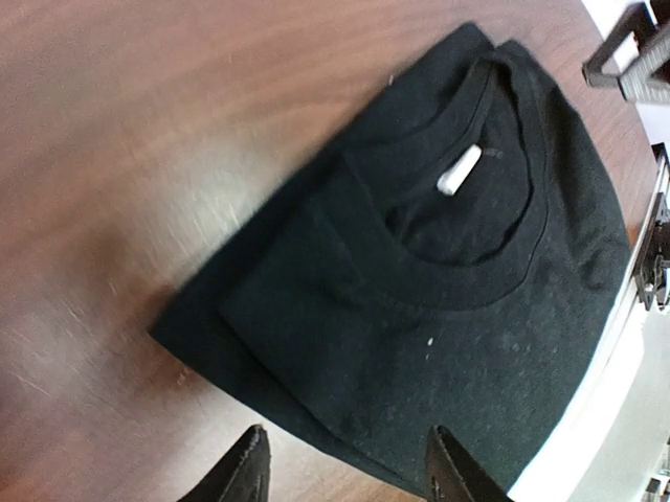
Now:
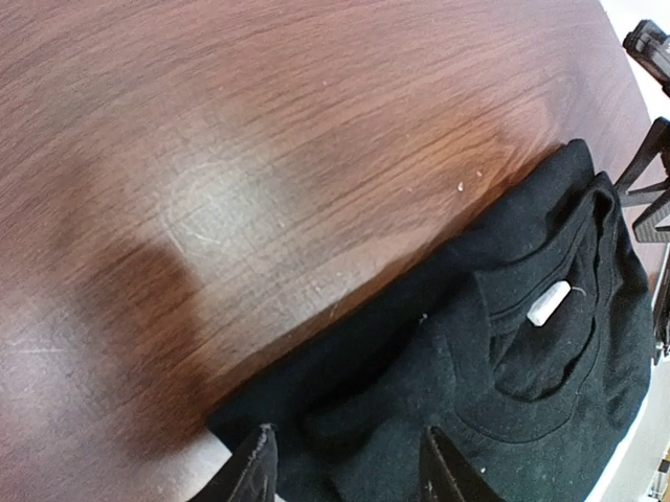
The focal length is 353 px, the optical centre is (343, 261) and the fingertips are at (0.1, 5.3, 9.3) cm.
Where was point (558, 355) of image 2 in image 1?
[488, 217]
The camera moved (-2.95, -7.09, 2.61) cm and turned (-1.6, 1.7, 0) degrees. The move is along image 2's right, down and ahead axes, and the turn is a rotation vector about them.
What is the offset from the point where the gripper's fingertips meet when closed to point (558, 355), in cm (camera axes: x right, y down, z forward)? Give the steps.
Match in image 1: (488, 217)
Lens distortion: too large to triangulate
Depth ≈ 15.4 cm
Right of the camera ≈ 11.0 cm
Down from the camera ≈ 4.8 cm
From the fingertips = (right, down, depth) - fingertips = (11.0, 4.8, 15.4) - (0.1, 5.3, 9.3) = (10.9, -0.5, 6.1) cm
Is that point where the fingertips would close? no
